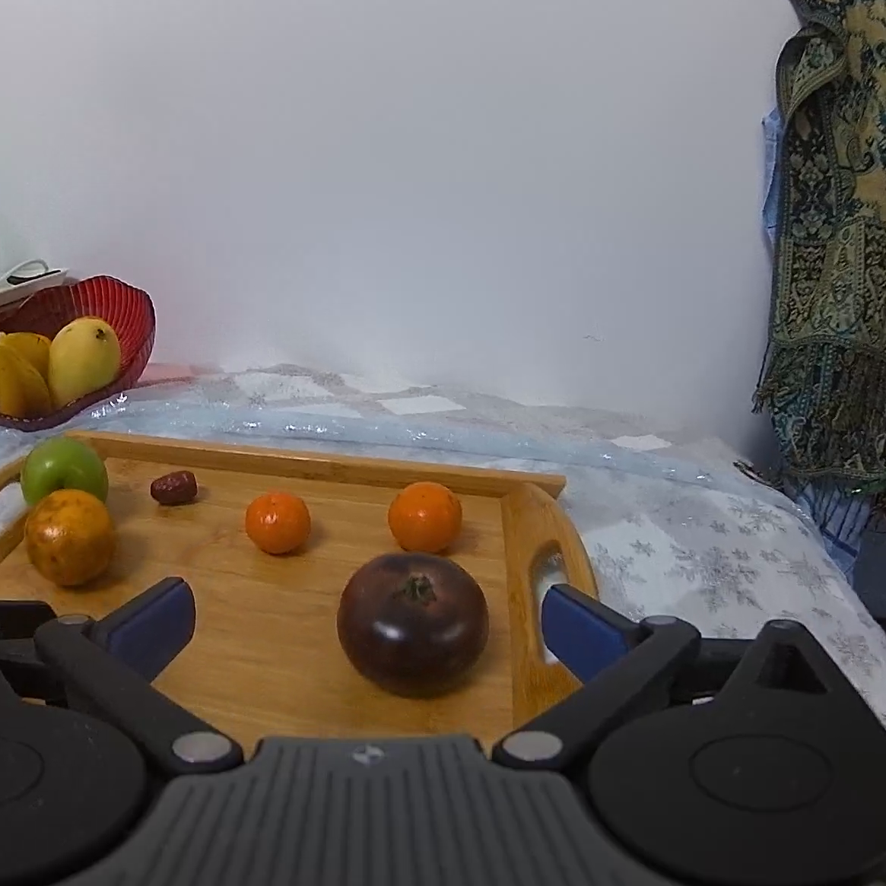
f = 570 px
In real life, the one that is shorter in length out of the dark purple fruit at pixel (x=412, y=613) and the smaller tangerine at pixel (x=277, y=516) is the smaller tangerine.
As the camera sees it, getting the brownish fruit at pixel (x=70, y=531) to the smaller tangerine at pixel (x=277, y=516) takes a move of 4.0 inches to the right, 0.2 inches up and 1.8 inches forward.
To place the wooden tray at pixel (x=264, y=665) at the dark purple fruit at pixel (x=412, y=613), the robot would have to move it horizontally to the right in the image.
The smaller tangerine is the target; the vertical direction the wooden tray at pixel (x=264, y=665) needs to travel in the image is up.
